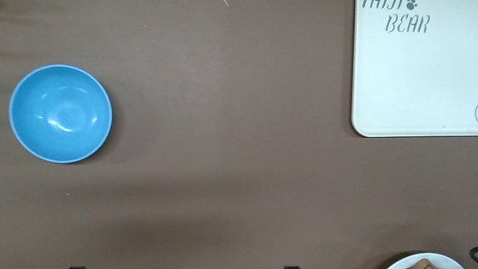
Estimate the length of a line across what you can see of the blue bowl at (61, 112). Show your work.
Physical size ~ 13.7 cm
Edge pixels: (61, 64), (61, 162)
Size in the image = 162 - 64 = 98 px
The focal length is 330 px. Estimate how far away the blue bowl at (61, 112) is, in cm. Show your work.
Distance = focal length * physical size / size in the image = 330 * 13.7 / 98 = 46.1 cm
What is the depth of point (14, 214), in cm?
50.8
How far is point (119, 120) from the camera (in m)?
0.516
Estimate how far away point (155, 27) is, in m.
0.509
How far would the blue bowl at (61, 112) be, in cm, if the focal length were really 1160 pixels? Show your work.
Distance = focal length * physical size / size in the image = 1160 * 13.7 / 98 = 162.2 cm
